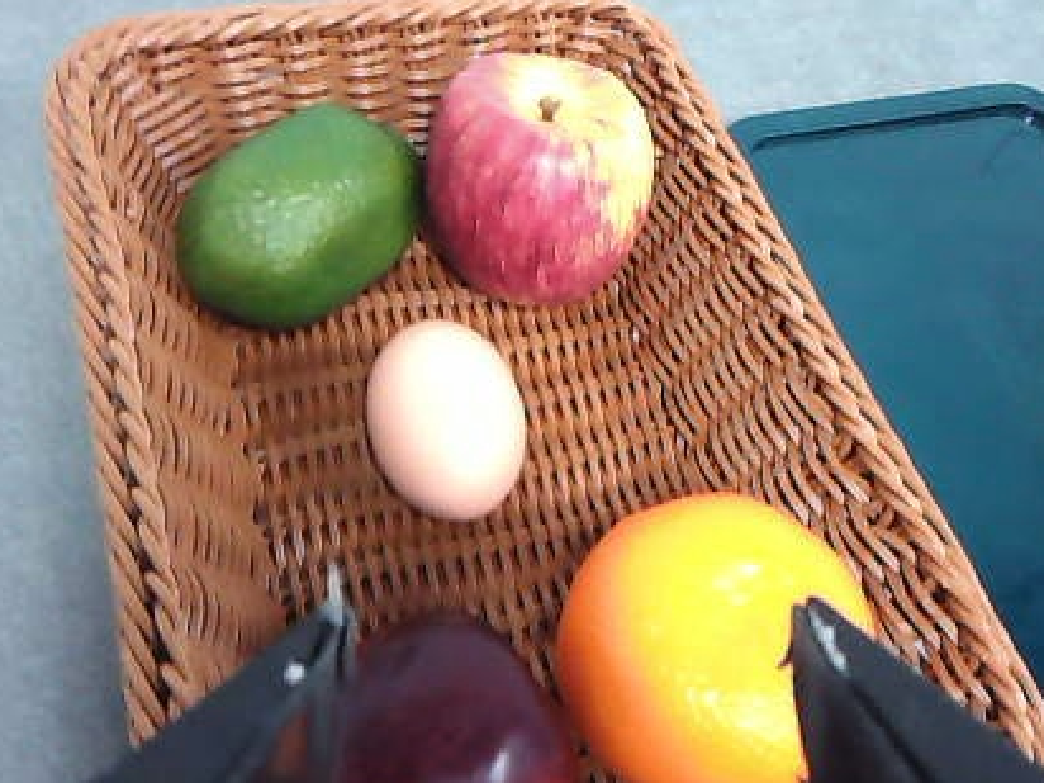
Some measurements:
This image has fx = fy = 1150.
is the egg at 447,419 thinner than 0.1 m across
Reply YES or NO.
YES
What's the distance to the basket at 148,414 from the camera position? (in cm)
About 28.0 cm from the camera.
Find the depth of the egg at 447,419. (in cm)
Approximately 30.8 cm.
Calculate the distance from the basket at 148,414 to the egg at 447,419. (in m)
Around 0.075 m, point to point.
